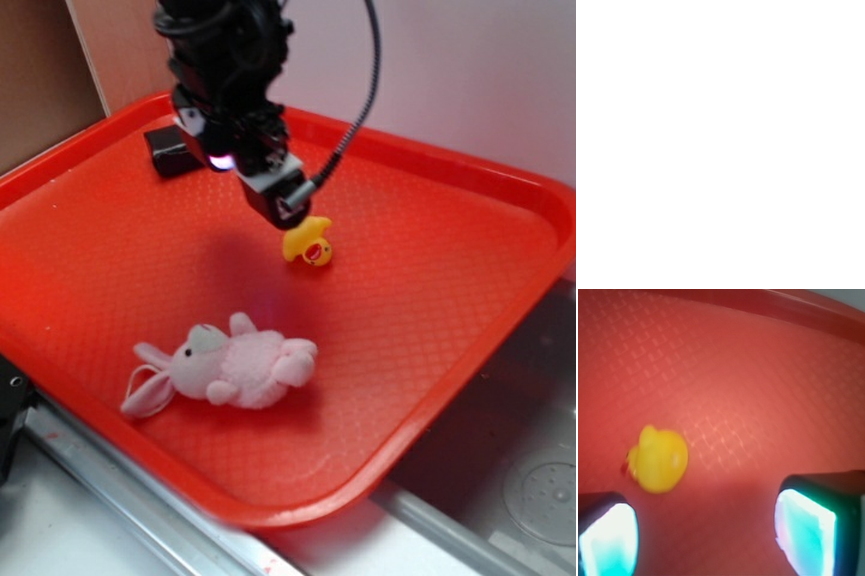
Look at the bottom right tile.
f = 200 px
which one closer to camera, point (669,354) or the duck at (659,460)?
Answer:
The duck at (659,460) is the nearer one.
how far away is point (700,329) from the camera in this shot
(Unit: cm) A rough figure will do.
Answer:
I'd say 13 cm.
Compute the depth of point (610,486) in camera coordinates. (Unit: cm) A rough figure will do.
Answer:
Point (610,486) sits about 11 cm away.
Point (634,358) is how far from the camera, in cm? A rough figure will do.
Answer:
Roughly 12 cm.
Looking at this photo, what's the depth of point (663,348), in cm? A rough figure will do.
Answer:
Somewhere near 12 cm.
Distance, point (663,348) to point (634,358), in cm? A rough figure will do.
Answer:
Approximately 2 cm.
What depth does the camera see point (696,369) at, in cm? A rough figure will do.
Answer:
I'd say 13 cm.
